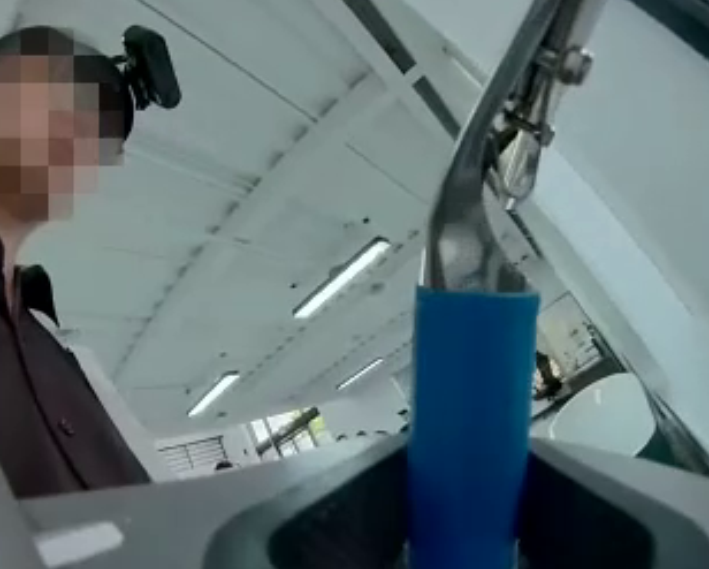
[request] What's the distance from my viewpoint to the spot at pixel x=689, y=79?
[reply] 25.8 centimeters
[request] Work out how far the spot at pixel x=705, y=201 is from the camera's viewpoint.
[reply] 25.8 centimeters
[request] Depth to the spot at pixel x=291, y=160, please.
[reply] 216.6 centimeters
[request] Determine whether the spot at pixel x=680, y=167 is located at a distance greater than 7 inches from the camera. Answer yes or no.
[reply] Yes
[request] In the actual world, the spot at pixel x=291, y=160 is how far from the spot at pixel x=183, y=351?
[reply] 251.6 centimeters
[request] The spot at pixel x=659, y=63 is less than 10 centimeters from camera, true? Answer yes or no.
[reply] No
